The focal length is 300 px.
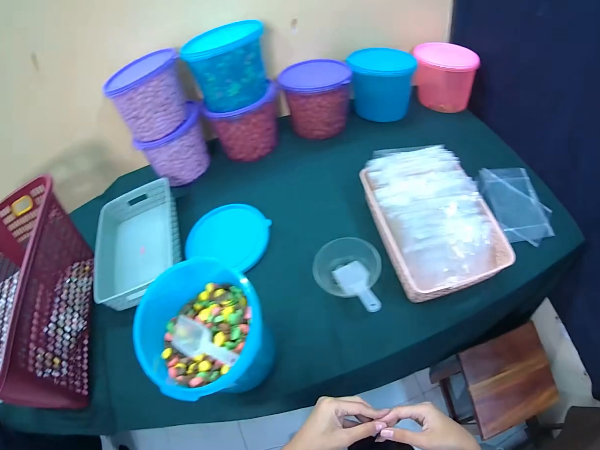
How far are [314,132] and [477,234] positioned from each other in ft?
1.715

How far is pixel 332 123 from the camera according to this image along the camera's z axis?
32.35 inches

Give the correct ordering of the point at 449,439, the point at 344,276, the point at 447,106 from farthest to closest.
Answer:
the point at 447,106, the point at 344,276, the point at 449,439

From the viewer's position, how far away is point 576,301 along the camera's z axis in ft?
1.874

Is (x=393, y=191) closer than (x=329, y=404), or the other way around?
(x=329, y=404)

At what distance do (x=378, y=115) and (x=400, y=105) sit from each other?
0.074 meters

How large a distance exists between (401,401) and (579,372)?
0.707 metres

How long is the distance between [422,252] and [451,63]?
0.583m

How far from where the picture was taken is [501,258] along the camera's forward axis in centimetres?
50.2

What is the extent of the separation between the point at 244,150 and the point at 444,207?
0.540 meters

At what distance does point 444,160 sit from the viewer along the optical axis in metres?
0.602

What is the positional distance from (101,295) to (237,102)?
553mm

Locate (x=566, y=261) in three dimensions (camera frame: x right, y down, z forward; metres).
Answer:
(0.716, 0.093, 0.584)

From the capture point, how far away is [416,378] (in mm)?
1069

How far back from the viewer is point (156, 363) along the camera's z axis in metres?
0.406

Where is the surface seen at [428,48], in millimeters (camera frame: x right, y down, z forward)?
(383, -562, 774)

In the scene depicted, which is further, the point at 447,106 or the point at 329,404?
the point at 447,106

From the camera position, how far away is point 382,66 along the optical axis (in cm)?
75.7

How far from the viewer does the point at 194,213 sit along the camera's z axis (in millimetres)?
848

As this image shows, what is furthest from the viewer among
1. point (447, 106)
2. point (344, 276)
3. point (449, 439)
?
point (447, 106)

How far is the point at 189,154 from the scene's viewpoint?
0.767m

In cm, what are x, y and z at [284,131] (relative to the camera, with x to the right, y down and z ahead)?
(-5.3, -28.7, 90.8)
